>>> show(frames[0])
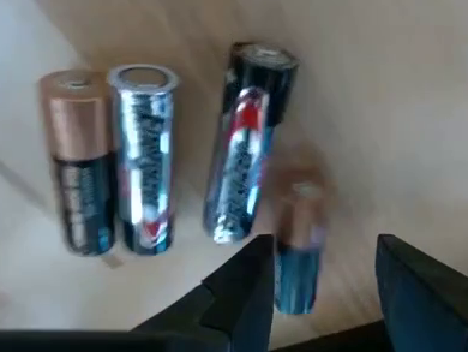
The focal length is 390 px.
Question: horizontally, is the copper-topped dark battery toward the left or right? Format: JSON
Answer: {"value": "left"}

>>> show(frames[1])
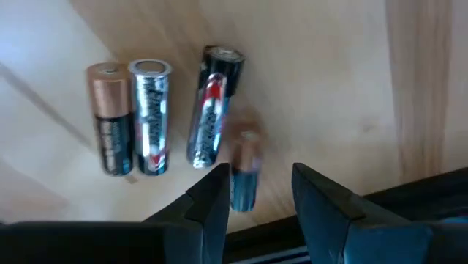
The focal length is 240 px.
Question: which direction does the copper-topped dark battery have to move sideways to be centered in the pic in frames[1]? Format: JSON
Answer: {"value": "right"}

